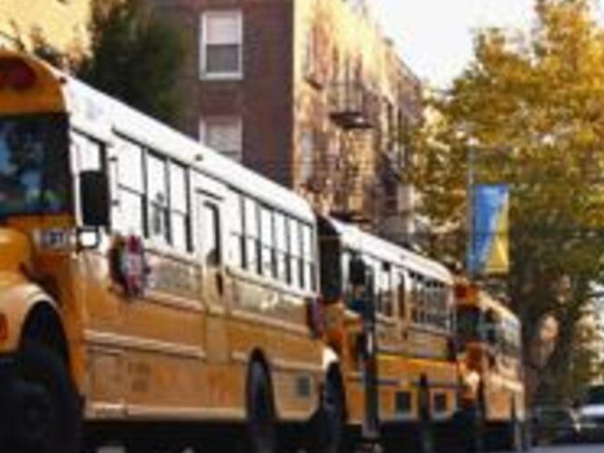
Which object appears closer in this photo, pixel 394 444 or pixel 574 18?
pixel 394 444

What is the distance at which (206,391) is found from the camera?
17.1 m

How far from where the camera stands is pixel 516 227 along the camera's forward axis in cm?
5374

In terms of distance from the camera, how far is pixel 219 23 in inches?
2060

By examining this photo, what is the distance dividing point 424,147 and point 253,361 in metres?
37.2

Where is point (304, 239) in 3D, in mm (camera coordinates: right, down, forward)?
(28, 136, 21745)

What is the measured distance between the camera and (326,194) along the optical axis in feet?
181

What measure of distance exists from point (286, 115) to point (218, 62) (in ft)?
7.54

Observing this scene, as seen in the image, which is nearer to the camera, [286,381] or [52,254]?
[52,254]

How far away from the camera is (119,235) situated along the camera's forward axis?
15.0m

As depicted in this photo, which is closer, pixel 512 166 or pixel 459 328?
pixel 459 328

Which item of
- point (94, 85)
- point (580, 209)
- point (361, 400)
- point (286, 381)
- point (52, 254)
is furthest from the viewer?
point (580, 209)

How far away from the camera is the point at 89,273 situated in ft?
46.9

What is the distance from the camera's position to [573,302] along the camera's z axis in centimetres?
5721

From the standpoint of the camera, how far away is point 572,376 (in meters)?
76.3

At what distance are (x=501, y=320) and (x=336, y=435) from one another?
15.7 m

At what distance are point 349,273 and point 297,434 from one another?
3575 millimetres

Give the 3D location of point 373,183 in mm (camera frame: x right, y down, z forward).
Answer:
(2016, -1212, 59400)

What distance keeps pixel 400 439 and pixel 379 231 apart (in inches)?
1262

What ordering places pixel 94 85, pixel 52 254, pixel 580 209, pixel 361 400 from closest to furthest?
pixel 52 254, pixel 361 400, pixel 94 85, pixel 580 209

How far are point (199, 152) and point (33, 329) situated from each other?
4368 millimetres

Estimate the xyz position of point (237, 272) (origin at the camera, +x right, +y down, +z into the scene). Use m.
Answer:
(-0.56, 0.40, 18.44)

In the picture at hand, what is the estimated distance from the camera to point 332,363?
21878 millimetres
